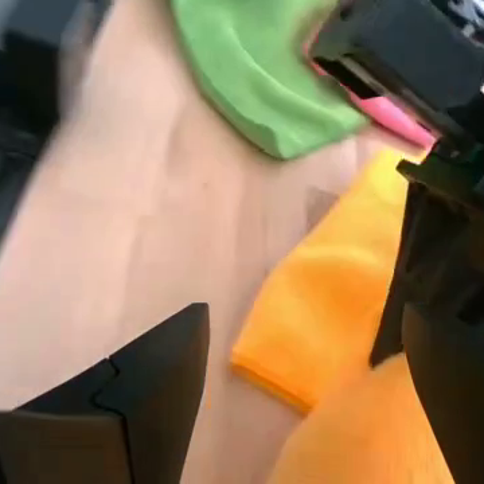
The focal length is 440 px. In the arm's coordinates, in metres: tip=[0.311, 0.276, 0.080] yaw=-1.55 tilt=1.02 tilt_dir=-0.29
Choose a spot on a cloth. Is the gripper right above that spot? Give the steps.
Cloth: pixel (285, 106)
Where the gripper would land: (193, 406)
Error right in the image ≈ 0.041 m
Error up in the image ≈ 0.205 m
Image right, in the arm's axes = (cos(yaw), sin(yaw)) = (cos(-1.55), sin(-1.55)) = (0.021, -1.000)
Image up, in the arm's axes = (-sin(yaw), cos(yaw)) = (1.000, 0.021)
Move = error right * image right + error up * image up = 0.041 * (0.021, -1.000) + 0.205 * (1.000, 0.021) = (0.206, -0.037) m
New position = tip + move = (0.311, 0.276) + (0.206, -0.037) = (0.517, 0.239) m
Length of the move = sqrt(0.206^2 + (-0.037)^2) = 0.209 m
Lined up (within 0.02 m)? 0.209 >= 0.02, so no
